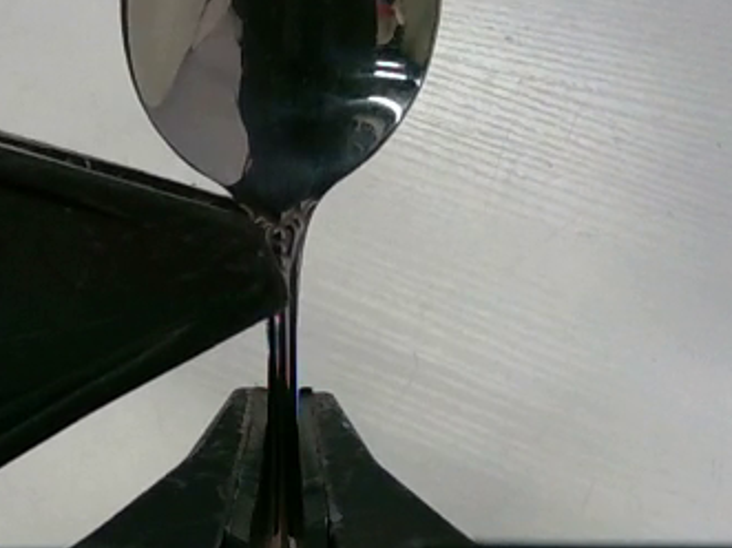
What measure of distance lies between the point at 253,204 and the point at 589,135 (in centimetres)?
19.8

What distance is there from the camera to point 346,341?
309mm

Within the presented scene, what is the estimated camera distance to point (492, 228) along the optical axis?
0.976ft

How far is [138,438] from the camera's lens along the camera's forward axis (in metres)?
0.33

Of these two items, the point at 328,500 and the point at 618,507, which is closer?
the point at 328,500

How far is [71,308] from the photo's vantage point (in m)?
0.10

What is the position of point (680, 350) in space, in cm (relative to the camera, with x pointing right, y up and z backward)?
(9.6, -2.4, -27.8)

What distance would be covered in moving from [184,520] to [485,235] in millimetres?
222

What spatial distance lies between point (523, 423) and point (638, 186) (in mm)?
84

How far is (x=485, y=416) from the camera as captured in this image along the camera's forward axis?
29.3 cm

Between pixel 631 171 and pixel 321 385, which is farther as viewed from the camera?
pixel 321 385

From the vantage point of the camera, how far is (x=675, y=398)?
277 mm

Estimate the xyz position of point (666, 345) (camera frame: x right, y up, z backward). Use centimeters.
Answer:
(9.3, -2.2, -27.9)

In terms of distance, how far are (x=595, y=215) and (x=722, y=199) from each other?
37 mm

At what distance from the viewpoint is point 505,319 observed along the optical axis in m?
0.29

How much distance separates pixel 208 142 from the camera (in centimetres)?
11.7

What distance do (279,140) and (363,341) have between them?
195 mm

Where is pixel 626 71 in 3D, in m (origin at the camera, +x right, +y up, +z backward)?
(0.083, 0.065, -0.289)

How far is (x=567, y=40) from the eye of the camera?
0.970 feet

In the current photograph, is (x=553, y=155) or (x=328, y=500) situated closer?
(x=328, y=500)

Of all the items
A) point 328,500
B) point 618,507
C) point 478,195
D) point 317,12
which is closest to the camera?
point 328,500

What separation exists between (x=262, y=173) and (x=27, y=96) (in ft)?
0.92

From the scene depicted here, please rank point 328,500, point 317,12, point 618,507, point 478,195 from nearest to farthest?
point 328,500 < point 317,12 < point 618,507 < point 478,195
